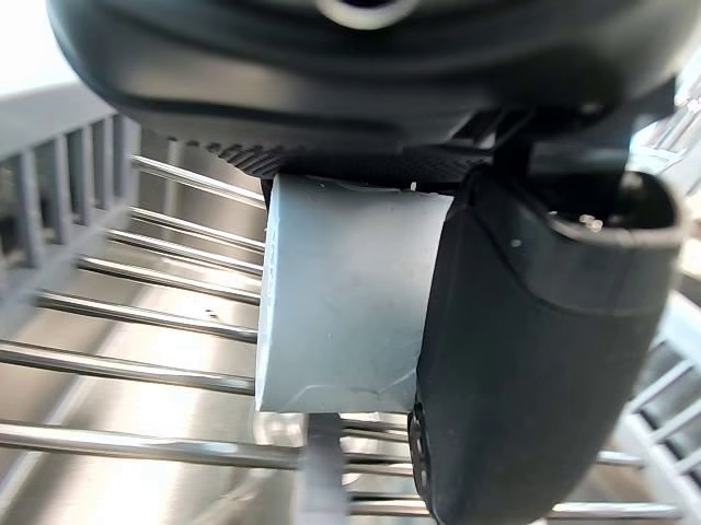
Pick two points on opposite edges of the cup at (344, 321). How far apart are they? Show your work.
Physical span ≈ 5.5 cm
Endpoints: (333, 411), (362, 187)
Span in pixels = √((362 − 333)² + (411 − 187)²) = 226 px
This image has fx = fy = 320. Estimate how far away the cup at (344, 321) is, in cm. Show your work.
Depth = focal length × physical span ÷ span in pixels = 320 × 5.5 ÷ 226 = 7.8 cm
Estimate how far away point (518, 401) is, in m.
0.051
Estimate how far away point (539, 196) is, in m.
0.048
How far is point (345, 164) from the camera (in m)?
0.071
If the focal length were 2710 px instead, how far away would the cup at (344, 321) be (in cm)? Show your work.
Depth = focal length × physical span ÷ span in pixels = 2710 × 5.5 ÷ 226 = 66.0 cm
